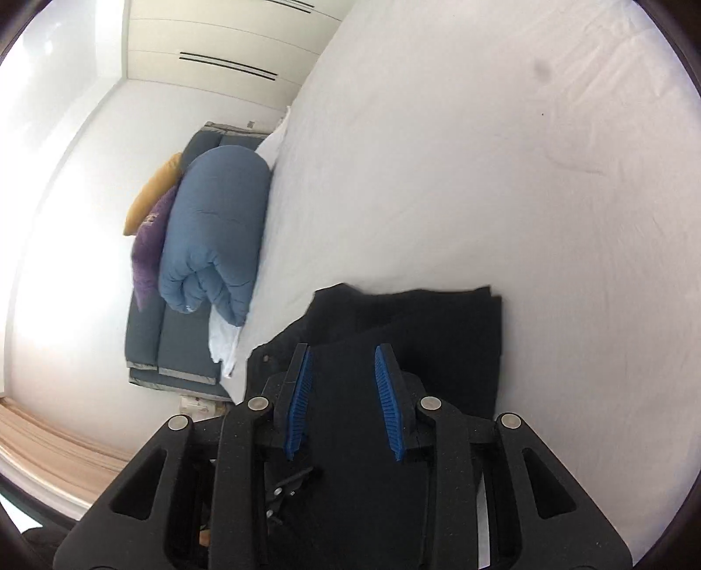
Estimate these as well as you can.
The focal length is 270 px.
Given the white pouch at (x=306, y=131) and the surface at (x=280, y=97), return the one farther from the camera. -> I can't see the white pouch here.
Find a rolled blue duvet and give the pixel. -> (x=214, y=232)
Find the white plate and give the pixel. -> This image doesn't seem to have a white plate in it.
